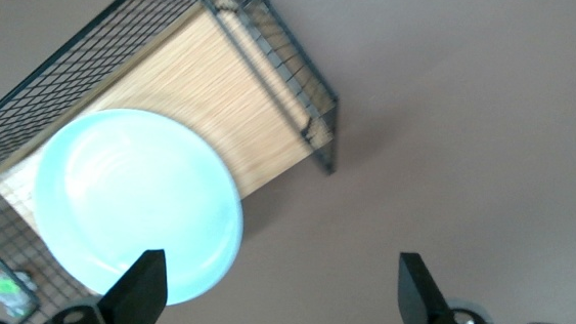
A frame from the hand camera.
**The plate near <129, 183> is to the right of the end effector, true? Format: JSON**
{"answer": false}

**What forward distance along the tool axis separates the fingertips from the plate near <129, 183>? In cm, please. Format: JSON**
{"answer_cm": 18.8}

